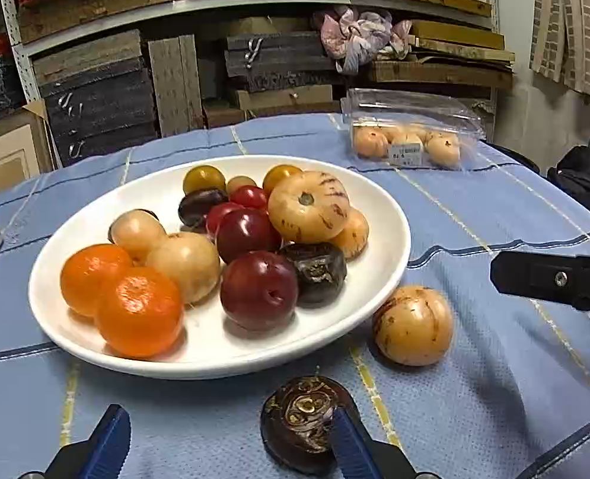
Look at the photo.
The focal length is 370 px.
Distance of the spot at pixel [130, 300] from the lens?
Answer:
It's 15.6 cm away.
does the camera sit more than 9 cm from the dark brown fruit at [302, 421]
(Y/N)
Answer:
Y
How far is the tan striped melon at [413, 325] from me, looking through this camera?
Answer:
Maybe 16.3 cm.
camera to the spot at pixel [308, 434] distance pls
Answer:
12.5 cm.
